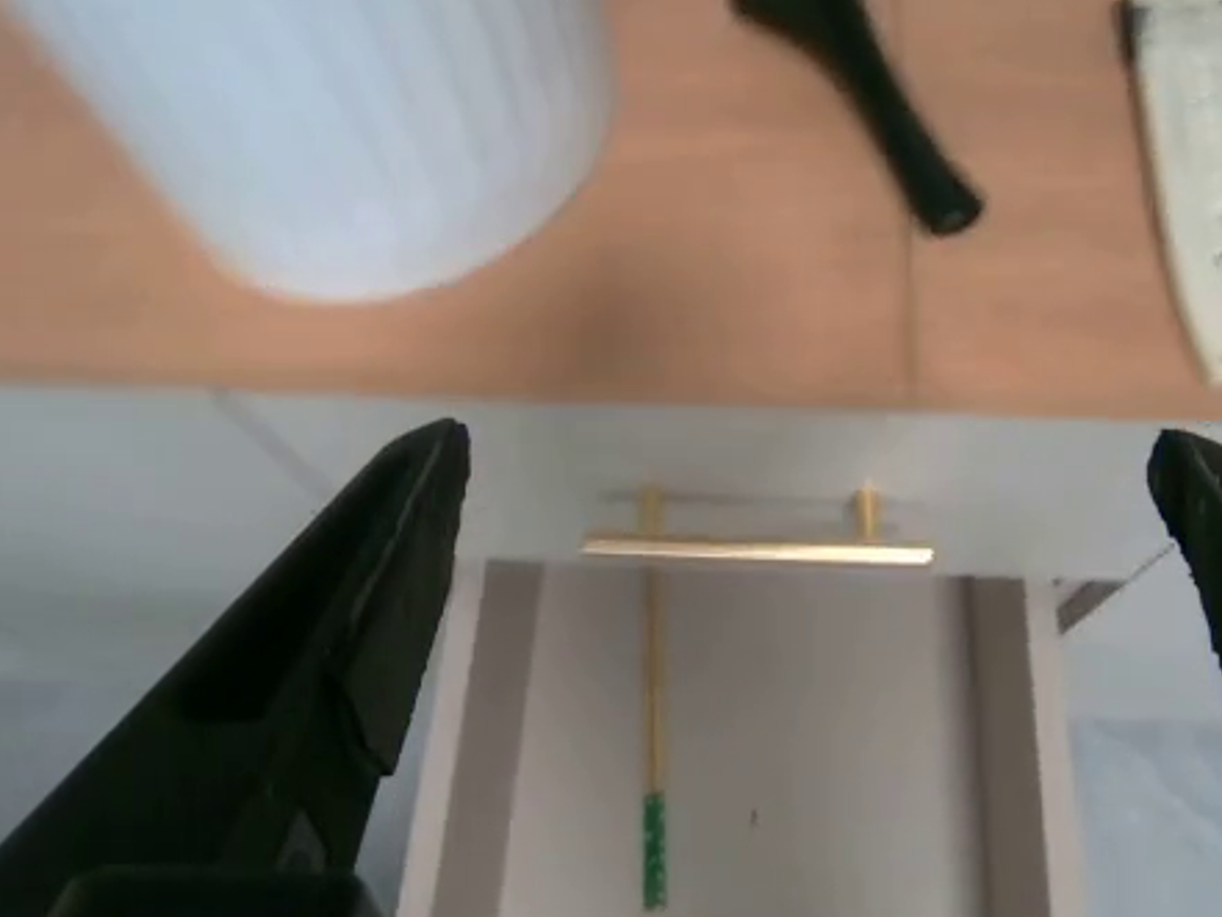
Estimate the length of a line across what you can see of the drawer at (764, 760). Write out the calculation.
True size ≈ 35.3 cm
Edge pixels: (428, 754), (1068, 767)
Size in pixels = √((1068 − 428)² + (767 − 754)²) = 640 px
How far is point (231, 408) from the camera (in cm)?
35.8
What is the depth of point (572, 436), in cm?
37.1
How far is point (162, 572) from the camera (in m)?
0.57
